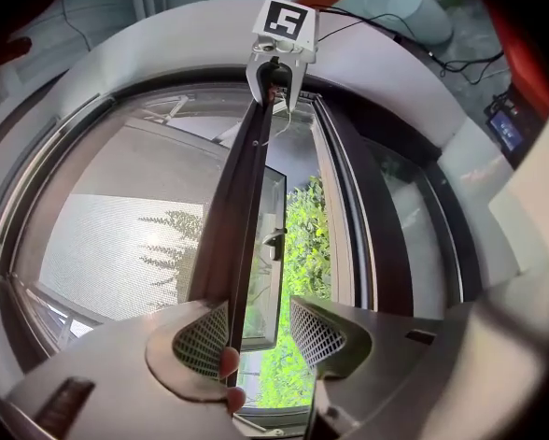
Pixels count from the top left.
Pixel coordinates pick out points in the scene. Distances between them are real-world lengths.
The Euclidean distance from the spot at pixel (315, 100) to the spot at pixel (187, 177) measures 48 centimeters.
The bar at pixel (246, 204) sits 13 centimeters from the camera.
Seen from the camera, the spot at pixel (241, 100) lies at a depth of 37 centimeters.
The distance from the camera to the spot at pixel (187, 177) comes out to 44 centimeters.
